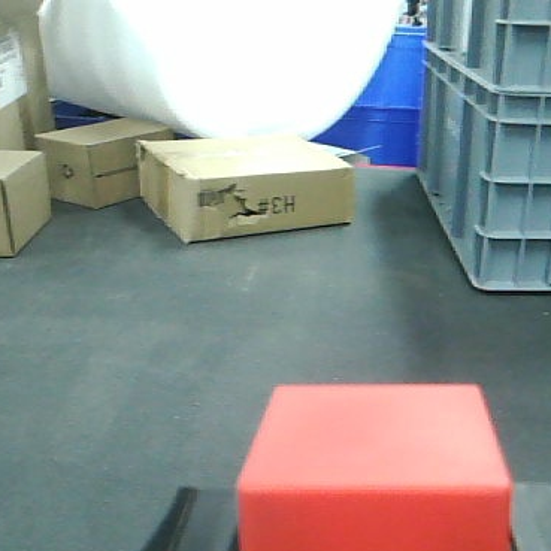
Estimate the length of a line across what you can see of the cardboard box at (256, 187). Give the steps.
True span ≈ 32.7 cm
Endpoints: (142, 193), (352, 183)
Span in the image = √((352 - 142)² + (193 - 183)²) = 210 px
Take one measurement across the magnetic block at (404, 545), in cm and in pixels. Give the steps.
True span ≈ 3.2 cm
Endpoints: (241, 545), (508, 545)
Span in the image = 508 - 241 = 267 px
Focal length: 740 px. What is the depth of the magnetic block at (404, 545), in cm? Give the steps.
Depth = focal length · true span / span in the image = 740 · 3.2 / 267 = 8.9 cm
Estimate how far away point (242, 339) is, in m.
0.76
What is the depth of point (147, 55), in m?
1.14
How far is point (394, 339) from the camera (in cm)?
77.5
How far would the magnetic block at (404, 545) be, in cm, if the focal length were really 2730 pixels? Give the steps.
Depth = focal length · true span / span in the image = 2730 · 3.2 / 267 = 32.7 cm
